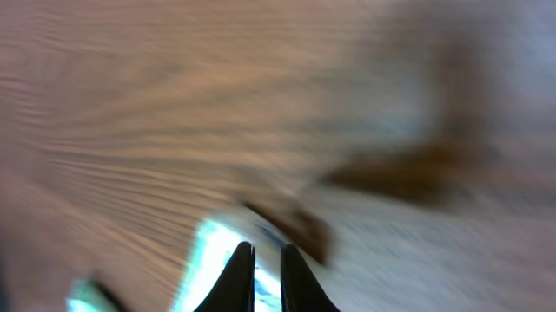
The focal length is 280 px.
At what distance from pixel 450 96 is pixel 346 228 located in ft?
0.208

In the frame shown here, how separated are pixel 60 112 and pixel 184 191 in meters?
0.134

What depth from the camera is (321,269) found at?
0.129 metres

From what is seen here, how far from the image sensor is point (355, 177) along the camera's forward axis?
0.113 m

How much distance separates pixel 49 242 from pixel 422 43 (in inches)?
13.84

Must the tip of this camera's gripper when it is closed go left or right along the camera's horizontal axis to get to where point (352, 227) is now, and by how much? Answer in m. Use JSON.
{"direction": "right", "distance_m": 0.032}

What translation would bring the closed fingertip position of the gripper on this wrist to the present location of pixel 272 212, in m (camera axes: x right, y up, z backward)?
(-0.001, 0.007, -0.041)

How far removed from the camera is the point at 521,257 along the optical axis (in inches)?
3.59

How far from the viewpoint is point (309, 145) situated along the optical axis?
0.119 m

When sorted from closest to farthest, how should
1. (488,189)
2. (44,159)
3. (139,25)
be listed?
(488,189)
(139,25)
(44,159)

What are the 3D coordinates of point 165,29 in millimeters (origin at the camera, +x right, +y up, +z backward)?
(-57, 65, -145)

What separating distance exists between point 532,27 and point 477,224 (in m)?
0.062

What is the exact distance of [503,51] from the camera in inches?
3.26

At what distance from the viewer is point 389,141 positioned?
103 mm

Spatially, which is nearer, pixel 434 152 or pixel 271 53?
pixel 434 152

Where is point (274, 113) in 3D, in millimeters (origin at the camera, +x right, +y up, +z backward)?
(-1, 18, -124)

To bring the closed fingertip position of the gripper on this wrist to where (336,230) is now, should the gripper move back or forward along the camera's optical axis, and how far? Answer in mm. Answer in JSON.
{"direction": "forward", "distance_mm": 27}

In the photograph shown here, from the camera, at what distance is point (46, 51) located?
8.08 inches

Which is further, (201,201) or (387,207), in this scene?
(201,201)

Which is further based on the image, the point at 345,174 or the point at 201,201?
the point at 201,201

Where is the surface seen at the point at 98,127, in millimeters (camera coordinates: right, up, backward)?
(-122, 19, -193)

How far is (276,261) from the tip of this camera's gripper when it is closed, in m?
0.050

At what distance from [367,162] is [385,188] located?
0.012m

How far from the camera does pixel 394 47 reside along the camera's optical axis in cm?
9.6

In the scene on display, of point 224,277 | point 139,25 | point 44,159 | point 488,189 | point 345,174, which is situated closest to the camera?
point 224,277

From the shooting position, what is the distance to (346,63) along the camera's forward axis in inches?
4.14

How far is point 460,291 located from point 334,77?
0.092 meters
